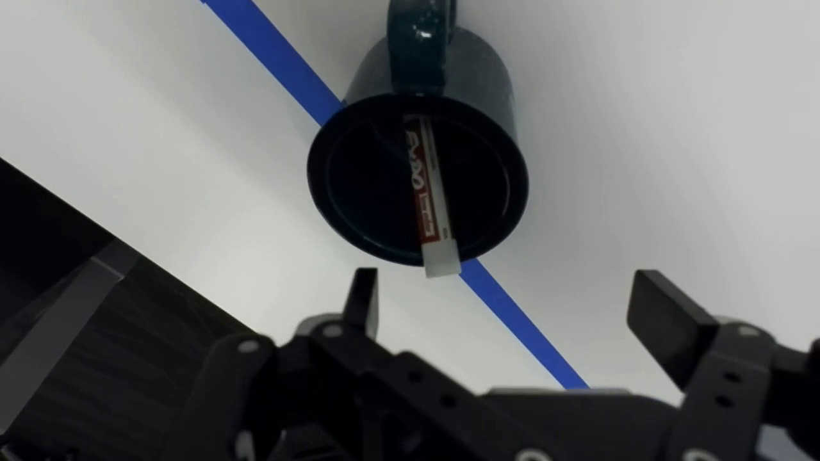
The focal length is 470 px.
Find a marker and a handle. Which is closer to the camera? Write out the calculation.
Marker: pixel (431, 199), depth ≈ 23.6 cm
Handle: pixel (420, 47), depth ≈ 18.8 cm
Comparison: 18.8 < 23.6
Answer: handle
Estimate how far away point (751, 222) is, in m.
0.327
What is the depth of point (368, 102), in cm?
19.3
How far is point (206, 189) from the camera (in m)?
0.365
